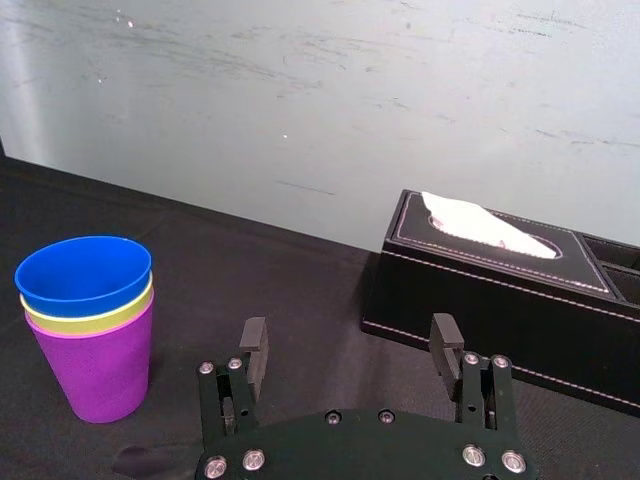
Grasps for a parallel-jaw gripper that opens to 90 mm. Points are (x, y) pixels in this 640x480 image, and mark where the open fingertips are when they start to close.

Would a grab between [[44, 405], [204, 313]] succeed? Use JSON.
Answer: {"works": false, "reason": "slips"}

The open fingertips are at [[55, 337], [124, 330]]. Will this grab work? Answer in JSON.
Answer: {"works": false, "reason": "too_narrow"}

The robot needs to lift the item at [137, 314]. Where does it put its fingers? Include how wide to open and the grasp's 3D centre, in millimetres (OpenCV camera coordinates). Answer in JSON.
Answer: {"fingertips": [[1, 328], [172, 293]], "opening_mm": 85, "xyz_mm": [-129, 35, 221]}

